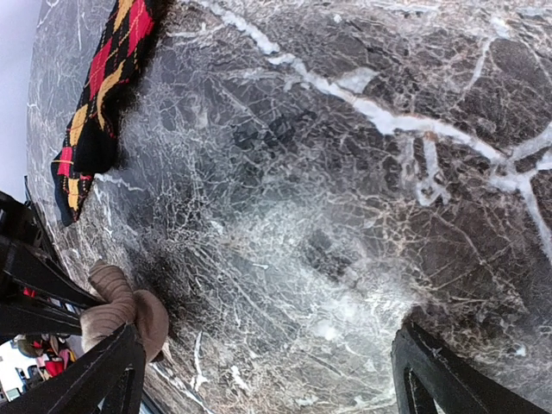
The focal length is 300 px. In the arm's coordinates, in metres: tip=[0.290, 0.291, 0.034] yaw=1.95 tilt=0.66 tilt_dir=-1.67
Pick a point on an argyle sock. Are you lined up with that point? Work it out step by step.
Argyle sock: at (89, 153)
Spot straight below the gripper: (309, 320)
Gap right in the picture ≈ -0.173 m
Gap up in the picture ≈ 0.076 m
Picture right, in the arm's axes = (cos(yaw), sin(yaw)) = (cos(1.95), sin(1.95)) = (-0.370, 0.929)
Picture up, in the arm's axes = (-sin(yaw), cos(yaw)) = (-0.929, -0.370)
Move = gap right * picture right + gap up * picture up = -0.173 * (-0.370, 0.929) + 0.076 * (-0.929, -0.370) = (-0.007, -0.189) m
Target = tip + move = (0.290, 0.291) + (-0.007, -0.189) = (0.283, 0.102) m
Length of the move = sqrt((-0.007)^2 + (-0.189)^2) = 0.189 m
Lined up (within 0.02 m)? 0.189 >= 0.02, so no
